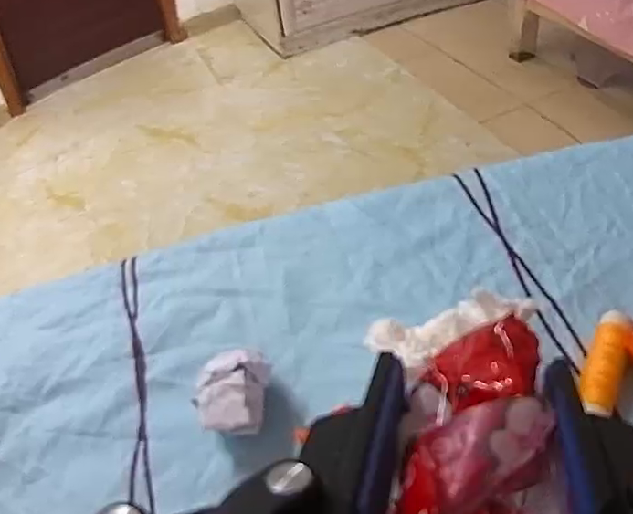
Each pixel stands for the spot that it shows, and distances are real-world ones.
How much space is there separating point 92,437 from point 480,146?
1.479 m

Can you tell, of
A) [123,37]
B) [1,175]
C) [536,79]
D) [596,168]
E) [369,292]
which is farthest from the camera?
[123,37]

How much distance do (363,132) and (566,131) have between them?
24.30 inches

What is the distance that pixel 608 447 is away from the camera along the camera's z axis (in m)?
0.079

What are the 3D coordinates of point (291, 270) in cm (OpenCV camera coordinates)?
(-1.3, 0.7, 29.8)

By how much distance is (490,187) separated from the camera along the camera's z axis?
1.033 ft

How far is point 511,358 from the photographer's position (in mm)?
104

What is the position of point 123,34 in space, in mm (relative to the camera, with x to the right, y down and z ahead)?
(-946, -990, 2368)

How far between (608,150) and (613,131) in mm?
1408

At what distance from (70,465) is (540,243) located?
0.265 meters

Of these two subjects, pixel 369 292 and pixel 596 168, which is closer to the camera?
pixel 369 292

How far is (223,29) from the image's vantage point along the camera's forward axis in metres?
2.455

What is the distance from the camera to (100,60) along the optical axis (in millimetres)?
2383

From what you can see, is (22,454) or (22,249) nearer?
(22,454)

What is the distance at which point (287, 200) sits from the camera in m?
1.530

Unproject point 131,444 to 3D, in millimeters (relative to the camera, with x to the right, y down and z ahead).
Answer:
(-90, 85, 243)

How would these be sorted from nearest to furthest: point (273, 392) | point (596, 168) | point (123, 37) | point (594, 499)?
point (594, 499), point (273, 392), point (596, 168), point (123, 37)

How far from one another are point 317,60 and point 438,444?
2.123 metres

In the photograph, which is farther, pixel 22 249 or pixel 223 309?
pixel 22 249

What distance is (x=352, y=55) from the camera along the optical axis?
204.9cm

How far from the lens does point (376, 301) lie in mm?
274

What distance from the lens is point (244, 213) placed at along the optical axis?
1.530m

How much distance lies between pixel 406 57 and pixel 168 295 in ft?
6.163
